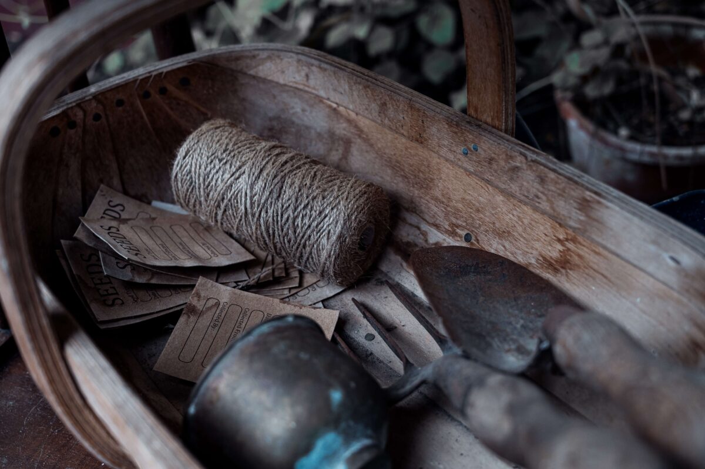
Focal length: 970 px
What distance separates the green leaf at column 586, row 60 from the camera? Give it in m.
0.847 m
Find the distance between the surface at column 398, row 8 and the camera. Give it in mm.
1014 mm
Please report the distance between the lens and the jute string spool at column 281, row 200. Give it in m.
0.538 m
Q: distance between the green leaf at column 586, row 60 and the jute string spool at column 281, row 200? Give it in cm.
41.5 cm
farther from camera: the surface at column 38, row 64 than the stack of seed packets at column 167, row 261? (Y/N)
N
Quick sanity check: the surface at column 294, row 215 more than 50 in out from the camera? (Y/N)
N
